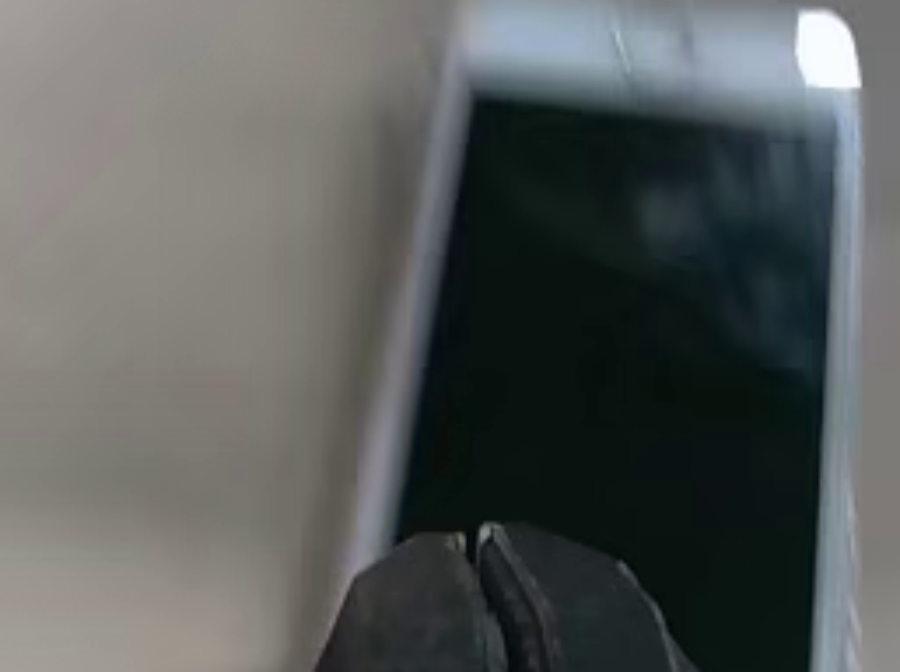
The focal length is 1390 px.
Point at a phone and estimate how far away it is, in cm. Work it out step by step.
Location: (618, 362)
Endpoints: (370, 418), (853, 420)
Size in pixels = sqrt((853 - 370)^2 + (420 - 418)^2) = 483 px
Actual size: about 6.0 cm
Depth = focal length * actual size / size in pixels = 1390 * 6.0 / 483 = 17.3 cm
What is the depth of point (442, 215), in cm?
18.5
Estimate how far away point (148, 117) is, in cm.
19.6
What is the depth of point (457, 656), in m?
0.07
